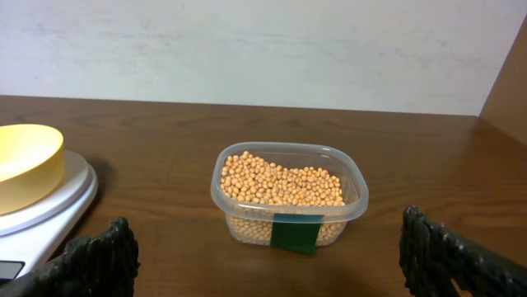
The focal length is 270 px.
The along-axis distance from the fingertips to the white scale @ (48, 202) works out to 15.6 centimeters.
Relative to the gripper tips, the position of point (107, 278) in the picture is lower.
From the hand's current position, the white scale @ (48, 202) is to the left.
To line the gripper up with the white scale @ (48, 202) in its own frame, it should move 22.5 centimeters to the left and 9.8 centimeters down.
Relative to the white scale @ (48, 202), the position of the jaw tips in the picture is lower.
